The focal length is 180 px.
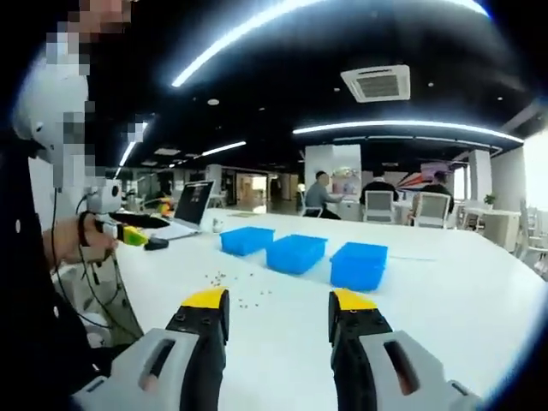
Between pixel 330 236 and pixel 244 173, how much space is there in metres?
4.228

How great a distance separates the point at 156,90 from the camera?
80.23 inches

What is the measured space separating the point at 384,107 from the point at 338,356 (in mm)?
3622

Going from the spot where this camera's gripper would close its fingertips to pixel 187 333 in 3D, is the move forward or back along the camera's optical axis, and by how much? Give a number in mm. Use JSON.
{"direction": "back", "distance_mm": 76}

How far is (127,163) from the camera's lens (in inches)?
163.40

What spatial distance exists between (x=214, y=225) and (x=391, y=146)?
197.89 inches

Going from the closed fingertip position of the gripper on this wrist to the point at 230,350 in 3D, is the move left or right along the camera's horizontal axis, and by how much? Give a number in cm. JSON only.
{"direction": "left", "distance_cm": 7.1}

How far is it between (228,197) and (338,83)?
12.502ft

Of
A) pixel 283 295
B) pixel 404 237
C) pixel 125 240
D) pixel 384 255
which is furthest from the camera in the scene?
pixel 404 237

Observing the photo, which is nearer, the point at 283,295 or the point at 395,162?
the point at 283,295

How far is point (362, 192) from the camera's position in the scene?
100.86 inches

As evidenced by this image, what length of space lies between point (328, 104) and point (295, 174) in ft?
7.080

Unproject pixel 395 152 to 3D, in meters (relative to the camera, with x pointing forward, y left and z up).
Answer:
(4.038, -3.201, 1.486)

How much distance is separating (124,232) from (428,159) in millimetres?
5615

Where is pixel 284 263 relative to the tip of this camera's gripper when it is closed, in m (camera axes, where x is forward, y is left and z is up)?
(0.298, -0.005, -0.081)

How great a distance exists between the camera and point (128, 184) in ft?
13.537

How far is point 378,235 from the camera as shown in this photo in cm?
73.5

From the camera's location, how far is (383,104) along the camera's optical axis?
2423 millimetres

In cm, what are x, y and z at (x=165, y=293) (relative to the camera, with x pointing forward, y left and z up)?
(27.6, 22.2, -17.0)

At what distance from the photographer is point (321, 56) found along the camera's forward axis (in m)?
1.586

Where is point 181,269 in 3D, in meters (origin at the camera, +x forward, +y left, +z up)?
(0.394, 0.244, -0.158)

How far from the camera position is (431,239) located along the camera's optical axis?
58.3cm

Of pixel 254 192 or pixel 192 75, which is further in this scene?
pixel 254 192

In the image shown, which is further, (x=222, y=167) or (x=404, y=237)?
(x=222, y=167)

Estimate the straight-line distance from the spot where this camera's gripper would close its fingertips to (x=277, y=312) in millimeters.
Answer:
178

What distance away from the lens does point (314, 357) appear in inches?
6.30

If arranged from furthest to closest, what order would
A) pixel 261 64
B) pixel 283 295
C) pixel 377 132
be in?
1. pixel 377 132
2. pixel 261 64
3. pixel 283 295
